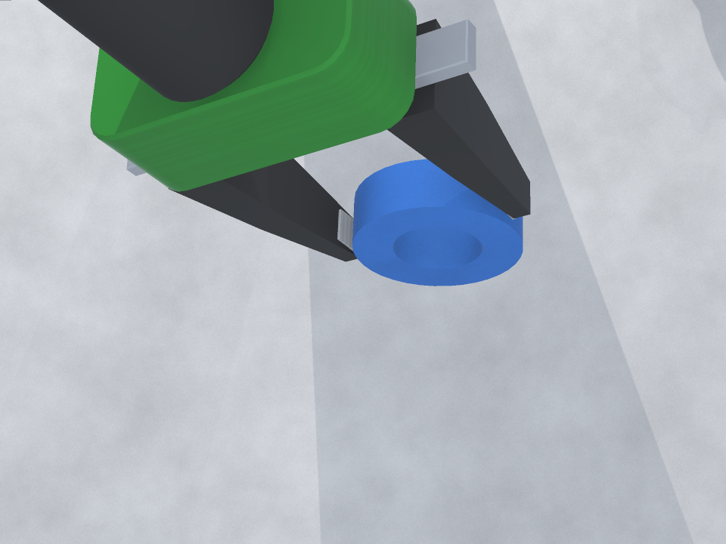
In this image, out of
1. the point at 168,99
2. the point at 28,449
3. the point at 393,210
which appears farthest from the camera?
the point at 28,449

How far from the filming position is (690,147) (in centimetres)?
93.0

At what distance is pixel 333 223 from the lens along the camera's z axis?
0.583 meters

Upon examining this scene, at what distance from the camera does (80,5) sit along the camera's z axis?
43.2cm

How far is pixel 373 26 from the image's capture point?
0.468 metres

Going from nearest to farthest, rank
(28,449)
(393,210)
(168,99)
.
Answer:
(168,99)
(393,210)
(28,449)

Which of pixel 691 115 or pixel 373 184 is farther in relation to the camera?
pixel 691 115

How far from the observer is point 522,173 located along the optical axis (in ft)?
1.833

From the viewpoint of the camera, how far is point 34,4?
0.942 m

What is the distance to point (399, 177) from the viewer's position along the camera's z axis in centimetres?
56.1

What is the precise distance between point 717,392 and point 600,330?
2.91 inches

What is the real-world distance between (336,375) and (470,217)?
369 millimetres

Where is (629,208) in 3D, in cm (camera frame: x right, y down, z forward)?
(15.2, -3.7, 92.6)

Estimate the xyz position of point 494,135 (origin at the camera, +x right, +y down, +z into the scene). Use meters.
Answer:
(0.043, -0.045, 0.535)

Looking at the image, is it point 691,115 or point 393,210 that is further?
point 691,115

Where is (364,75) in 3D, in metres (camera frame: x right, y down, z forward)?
(0.000, -0.056, 0.463)

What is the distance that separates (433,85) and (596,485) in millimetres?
467

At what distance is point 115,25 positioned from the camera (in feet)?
1.443

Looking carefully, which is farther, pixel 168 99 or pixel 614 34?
pixel 614 34

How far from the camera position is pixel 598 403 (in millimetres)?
913

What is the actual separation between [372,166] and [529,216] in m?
0.094

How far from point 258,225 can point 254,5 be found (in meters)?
0.117

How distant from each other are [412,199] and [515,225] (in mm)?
39
